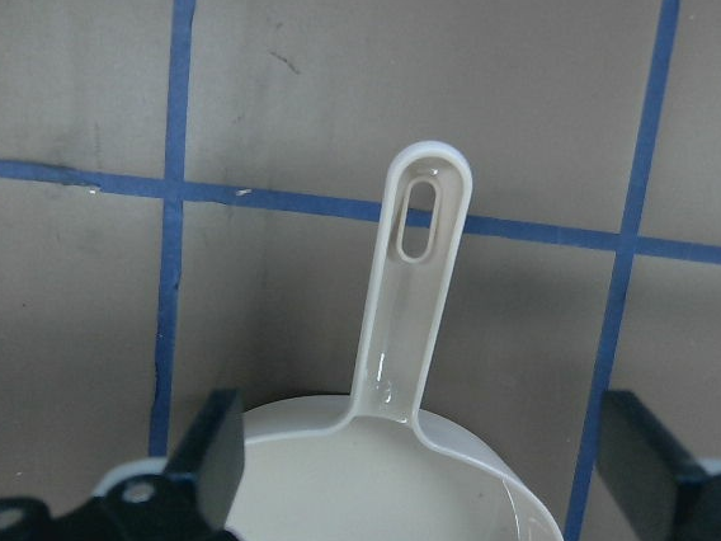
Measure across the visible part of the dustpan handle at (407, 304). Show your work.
Real span ≈ 14.6 cm
Edge pixels: (389, 418), (435, 143)
Span in the image = √((435 - 389)² + (418 - 143)²) = 279 px
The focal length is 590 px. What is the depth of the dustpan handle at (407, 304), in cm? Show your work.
Distance from the camera = focal length · real span / span in the image = 590 · 14.6 / 279 = 30.9 cm
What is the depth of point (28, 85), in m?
0.292
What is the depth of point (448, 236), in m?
0.306
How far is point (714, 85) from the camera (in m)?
0.300
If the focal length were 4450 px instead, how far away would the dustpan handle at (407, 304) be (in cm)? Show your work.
Distance from the camera = focal length · real span / span in the image = 4450 · 14.6 / 279 = 232.9 cm
